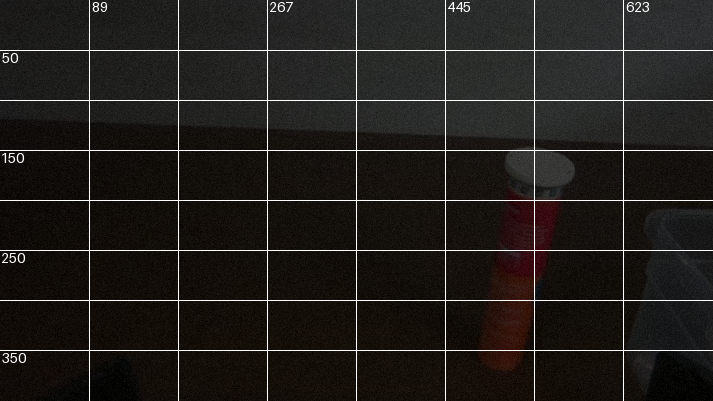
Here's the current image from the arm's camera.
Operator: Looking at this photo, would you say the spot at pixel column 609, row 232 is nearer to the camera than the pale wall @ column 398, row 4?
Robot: yes
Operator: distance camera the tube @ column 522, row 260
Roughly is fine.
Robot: around 27 centimeters
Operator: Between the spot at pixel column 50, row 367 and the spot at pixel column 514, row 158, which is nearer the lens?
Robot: the spot at pixel column 514, row 158
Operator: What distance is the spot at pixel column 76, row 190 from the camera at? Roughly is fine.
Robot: around 50 centimeters
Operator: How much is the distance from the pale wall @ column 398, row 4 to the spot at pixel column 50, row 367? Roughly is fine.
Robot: around 45 centimeters
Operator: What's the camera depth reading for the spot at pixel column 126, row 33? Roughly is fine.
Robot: around 59 centimeters
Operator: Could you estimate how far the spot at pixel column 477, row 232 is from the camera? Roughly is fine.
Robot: around 45 centimeters
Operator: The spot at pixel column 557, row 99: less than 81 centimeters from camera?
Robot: yes
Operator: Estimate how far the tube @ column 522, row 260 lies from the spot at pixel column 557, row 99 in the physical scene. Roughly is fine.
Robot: around 39 centimeters
